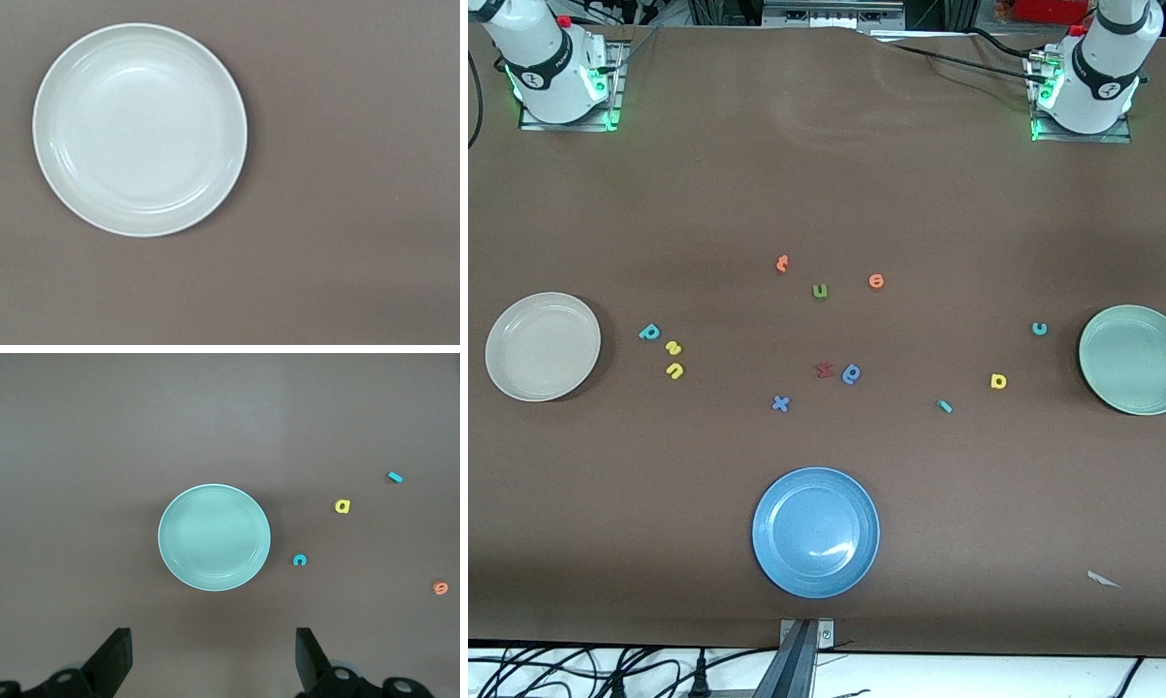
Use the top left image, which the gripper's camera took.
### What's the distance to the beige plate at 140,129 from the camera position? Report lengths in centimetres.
about 57.0 cm

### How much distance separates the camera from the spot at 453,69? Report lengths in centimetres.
about 55.4 cm

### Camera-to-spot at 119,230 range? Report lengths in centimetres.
about 57.7 cm

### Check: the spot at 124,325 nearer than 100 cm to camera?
yep

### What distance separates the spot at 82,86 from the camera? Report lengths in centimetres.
about 56.0 cm

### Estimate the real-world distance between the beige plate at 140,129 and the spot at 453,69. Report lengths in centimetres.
about 29.9 cm

